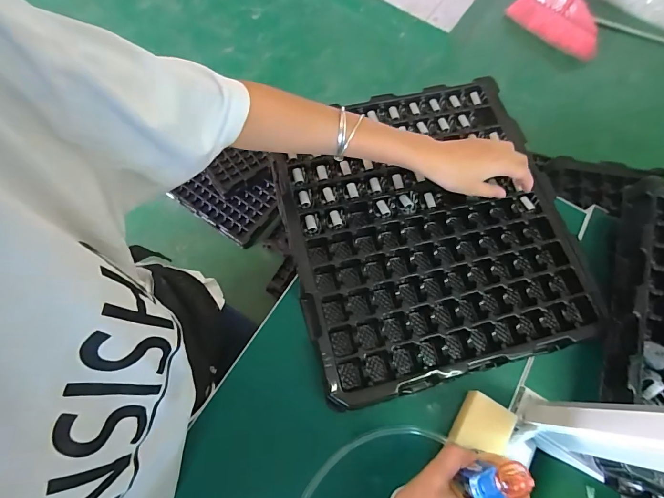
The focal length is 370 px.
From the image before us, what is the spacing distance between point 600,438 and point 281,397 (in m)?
0.308

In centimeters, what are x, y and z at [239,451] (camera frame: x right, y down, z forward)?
(-10.1, 22.1, 40.3)

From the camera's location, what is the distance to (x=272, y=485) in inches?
15.31

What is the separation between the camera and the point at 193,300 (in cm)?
49.0

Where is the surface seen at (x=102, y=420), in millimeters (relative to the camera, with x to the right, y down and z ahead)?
(-152, 114, 245)

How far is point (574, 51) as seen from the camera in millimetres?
1718

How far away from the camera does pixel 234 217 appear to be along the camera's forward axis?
4.239ft

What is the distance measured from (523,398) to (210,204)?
3.741 ft

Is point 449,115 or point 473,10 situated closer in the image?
point 449,115

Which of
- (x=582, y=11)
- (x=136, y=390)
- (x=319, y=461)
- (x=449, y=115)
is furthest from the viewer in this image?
(x=582, y=11)

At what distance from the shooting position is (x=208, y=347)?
47.0 centimetres

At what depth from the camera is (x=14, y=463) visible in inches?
7.50

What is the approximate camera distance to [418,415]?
16.33 inches

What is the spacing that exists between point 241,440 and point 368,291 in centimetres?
21.9

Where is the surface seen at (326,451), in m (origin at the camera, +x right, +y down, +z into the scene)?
(-0.006, 0.220, 0.402)

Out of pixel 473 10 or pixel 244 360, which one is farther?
pixel 473 10

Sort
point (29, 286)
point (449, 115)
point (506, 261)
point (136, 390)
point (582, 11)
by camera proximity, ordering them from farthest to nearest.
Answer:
point (582, 11) → point (449, 115) → point (506, 261) → point (136, 390) → point (29, 286)

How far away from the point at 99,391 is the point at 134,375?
2.4 cm

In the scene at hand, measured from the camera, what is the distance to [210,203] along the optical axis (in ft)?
4.277

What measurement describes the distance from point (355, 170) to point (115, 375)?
1.230ft

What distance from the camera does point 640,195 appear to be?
0.473m

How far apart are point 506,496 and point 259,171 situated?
1214 millimetres

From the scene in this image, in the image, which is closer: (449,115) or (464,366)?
(464,366)
